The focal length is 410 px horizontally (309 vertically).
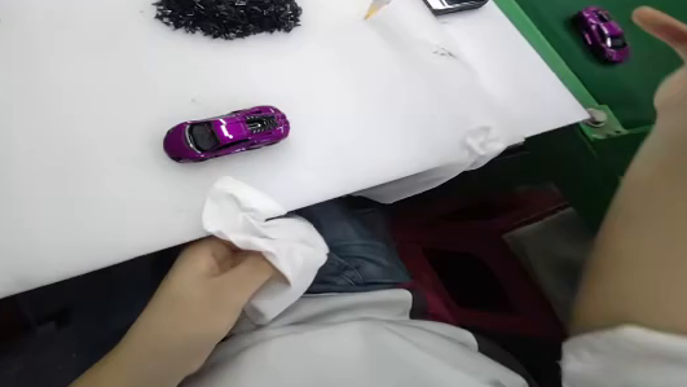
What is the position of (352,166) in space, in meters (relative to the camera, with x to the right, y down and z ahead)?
(0.004, -0.024, 0.262)

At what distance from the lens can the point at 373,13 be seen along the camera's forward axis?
0.280m

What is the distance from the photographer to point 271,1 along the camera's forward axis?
25.4 cm

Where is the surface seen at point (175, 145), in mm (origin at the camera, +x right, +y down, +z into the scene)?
(-97, -35, 220)

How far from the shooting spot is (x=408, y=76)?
0.288 meters

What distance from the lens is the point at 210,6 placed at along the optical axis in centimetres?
23.7

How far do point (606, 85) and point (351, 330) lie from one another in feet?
1.174

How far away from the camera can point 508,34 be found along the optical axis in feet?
1.132

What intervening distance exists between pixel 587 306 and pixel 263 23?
1.071ft

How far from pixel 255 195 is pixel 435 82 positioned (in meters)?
0.169

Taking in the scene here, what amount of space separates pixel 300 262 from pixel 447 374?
0.110 m

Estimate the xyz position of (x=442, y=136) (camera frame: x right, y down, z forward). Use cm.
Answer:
(6.4, -5.3, 28.6)

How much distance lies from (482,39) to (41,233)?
0.354m

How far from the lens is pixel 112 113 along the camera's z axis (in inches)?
8.52

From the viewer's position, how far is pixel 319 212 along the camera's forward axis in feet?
1.401

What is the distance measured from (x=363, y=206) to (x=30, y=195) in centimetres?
97.3

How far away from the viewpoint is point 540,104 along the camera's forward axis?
0.333 meters

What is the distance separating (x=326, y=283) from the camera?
0.393 meters
